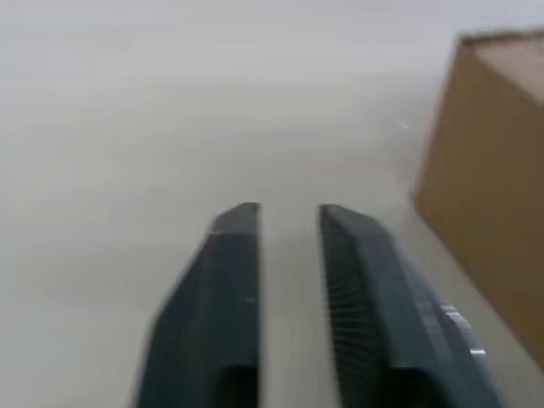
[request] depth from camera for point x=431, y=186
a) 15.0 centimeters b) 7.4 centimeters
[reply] a
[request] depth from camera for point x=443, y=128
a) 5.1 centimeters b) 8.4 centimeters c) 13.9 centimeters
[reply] c
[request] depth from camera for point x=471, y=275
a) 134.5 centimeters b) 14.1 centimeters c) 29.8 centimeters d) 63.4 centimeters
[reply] b
